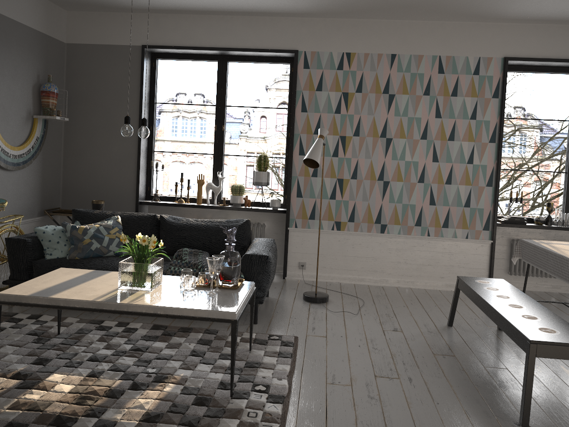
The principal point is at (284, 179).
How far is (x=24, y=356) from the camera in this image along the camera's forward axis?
321cm

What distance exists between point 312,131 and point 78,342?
3.27 m

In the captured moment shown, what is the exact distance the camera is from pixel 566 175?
5.61 meters

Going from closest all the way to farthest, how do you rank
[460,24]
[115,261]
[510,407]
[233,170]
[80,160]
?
[510,407] < [115,261] < [460,24] < [80,160] < [233,170]

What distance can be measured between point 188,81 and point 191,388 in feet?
118

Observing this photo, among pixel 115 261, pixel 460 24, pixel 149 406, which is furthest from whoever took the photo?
pixel 460 24

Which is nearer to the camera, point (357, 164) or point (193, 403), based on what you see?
point (193, 403)

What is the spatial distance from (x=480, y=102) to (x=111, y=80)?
4247 mm

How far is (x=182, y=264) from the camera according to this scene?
4228mm

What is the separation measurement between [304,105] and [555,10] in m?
2.71

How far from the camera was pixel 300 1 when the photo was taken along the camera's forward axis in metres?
5.04

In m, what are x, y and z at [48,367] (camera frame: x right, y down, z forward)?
(-1.47, 1.16, 3.05)

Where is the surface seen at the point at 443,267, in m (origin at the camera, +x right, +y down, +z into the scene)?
(1.80, 0.99, 5.55)

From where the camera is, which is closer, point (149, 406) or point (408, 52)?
point (149, 406)

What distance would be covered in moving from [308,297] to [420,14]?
3191mm

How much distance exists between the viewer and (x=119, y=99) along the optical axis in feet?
19.1

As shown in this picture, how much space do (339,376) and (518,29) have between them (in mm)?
4284

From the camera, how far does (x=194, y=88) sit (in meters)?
37.1

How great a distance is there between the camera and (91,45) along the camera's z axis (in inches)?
229

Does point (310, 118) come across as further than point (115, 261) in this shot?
Yes

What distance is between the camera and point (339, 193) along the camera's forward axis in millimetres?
5631

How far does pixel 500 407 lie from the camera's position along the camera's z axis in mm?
2868

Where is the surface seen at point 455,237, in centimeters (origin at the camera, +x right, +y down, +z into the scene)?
(192, 65, 554)
